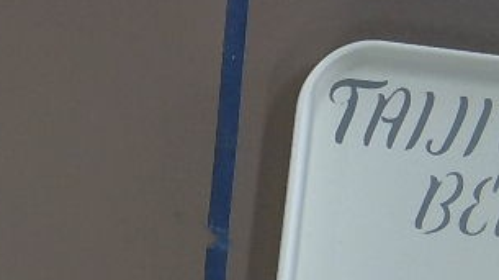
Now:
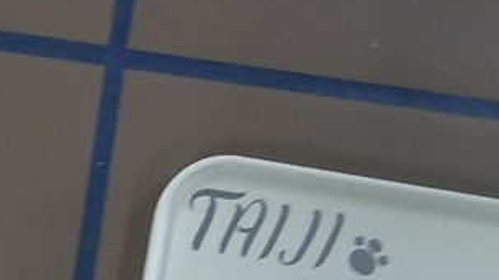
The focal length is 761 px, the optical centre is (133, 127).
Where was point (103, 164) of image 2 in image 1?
[237, 58]
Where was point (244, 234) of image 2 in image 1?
[389, 125]
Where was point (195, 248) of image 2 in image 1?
[338, 141]
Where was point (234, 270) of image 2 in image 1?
[380, 163]
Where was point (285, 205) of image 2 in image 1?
[430, 92]
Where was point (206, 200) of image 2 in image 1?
[347, 91]
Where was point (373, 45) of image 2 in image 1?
out of view
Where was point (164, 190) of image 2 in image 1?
[305, 82]
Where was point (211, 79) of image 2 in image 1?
out of view
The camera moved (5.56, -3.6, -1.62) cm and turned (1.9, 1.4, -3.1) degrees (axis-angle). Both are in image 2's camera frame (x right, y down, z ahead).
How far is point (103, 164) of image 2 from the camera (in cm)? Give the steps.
Match in image 1: (237, 58)
Lens distortion: small
Without the rotation = (237, 58) rotated by (-1.9, -1.4, 3.1) degrees = (221, 89)
Parallax in x = 221 − 103 = 118 px
Pixels from centre = 221 − 133 = 88 px
Depth = (focal length × move right − pixels from centre × move ahead) ÷ parallax = (761 × 5.56 − 88 × (-1.62)) ÷ 118 = (4231.16 − (-142.56)) ÷ 118 = 4373.72 ÷ 118 = 37.1 cm
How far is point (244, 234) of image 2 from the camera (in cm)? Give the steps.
Match in image 1: (389, 125)
Lens distortion: small
Without the rotation = (389, 125) rotated by (-1.9, -1.4, 3.1) degrees = (368, 163)
Parallax in x = 368 − 244 = 124 px
Pixels from centre = 368 − 133 = 235 px
Depth = (focal length × move right − pixels from centre × move ahead) ÷ parallax = (761 × 5.56 − 235 × (-1.62)) ÷ 124 = (4231.16 − (-380.7)) ÷ 124 = 4611.86 ÷ 124 = 37.2 cm
